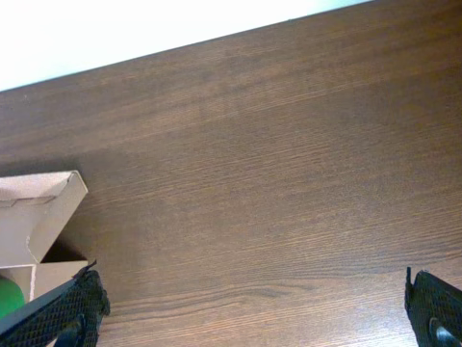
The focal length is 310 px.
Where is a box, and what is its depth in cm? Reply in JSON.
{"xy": [13, 211], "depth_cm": 45.7}
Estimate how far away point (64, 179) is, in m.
0.460
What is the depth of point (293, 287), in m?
0.429
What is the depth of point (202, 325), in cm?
42.8
